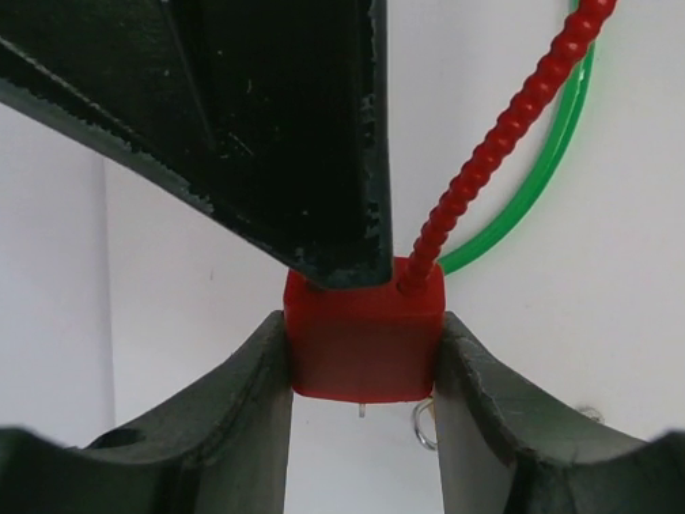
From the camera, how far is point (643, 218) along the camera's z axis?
294mm

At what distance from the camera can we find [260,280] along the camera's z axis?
0.495 meters

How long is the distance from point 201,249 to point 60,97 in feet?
1.552

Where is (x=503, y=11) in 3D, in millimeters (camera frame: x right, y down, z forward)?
(92, -139, 325)

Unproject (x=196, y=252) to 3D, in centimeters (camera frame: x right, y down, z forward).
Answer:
(-13.4, -0.5, 54.5)

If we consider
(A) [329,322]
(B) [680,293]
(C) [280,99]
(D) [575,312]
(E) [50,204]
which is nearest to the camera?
(C) [280,99]

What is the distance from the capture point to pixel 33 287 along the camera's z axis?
1.981 feet

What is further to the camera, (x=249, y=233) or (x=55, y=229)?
(x=55, y=229)

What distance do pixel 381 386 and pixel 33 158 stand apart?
22.05 inches

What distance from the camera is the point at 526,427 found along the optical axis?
7.4 centimetres

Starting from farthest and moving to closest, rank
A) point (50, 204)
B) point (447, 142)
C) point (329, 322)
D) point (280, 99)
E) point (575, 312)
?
1. point (50, 204)
2. point (447, 142)
3. point (575, 312)
4. point (329, 322)
5. point (280, 99)

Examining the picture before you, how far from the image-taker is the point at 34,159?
58.1 cm

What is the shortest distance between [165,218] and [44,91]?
51.2 centimetres

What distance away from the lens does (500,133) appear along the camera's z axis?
0.321 ft

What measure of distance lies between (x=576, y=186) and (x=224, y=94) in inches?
10.94

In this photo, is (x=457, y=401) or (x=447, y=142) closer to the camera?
(x=457, y=401)

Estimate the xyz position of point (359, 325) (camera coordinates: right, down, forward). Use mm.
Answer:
(4, 14, 118)

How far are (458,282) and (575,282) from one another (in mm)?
75

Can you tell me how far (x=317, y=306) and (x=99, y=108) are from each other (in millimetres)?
57

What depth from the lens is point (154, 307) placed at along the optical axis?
0.605 m

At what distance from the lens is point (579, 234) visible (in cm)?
31.7

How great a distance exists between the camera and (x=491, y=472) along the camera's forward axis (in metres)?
0.071
